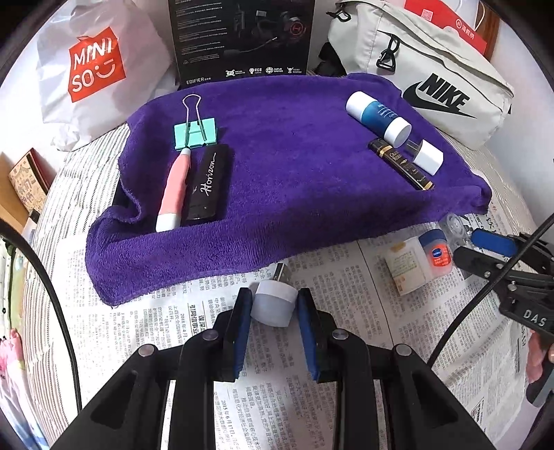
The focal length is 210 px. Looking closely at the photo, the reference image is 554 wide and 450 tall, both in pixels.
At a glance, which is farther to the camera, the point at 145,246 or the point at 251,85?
the point at 251,85

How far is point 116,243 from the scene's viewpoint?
3.89 inches

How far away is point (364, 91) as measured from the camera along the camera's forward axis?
223 millimetres

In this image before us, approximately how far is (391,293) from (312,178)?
0.107 metres

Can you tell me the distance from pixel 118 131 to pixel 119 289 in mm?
249

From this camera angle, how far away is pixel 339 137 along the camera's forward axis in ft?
0.637

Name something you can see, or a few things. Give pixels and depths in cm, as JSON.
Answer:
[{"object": "white USB plug", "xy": [274, 306], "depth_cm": 10.8}, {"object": "purple towel", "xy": [284, 166], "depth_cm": 17.1}, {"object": "newspaper", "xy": [358, 311], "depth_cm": 12.4}]

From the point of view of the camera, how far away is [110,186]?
169mm

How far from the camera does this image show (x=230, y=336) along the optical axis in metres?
0.077

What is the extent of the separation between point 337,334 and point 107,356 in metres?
0.151

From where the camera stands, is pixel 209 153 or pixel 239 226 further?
pixel 209 153

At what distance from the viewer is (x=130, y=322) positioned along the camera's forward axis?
113 millimetres

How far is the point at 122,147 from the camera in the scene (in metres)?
0.199

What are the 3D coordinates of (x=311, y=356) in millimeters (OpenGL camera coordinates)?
(15, -44, -72)

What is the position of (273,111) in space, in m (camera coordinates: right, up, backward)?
(0.000, 0.148, -0.213)

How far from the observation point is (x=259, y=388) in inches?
3.96

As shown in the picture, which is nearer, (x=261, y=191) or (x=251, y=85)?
(x=261, y=191)

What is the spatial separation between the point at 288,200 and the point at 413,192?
92mm
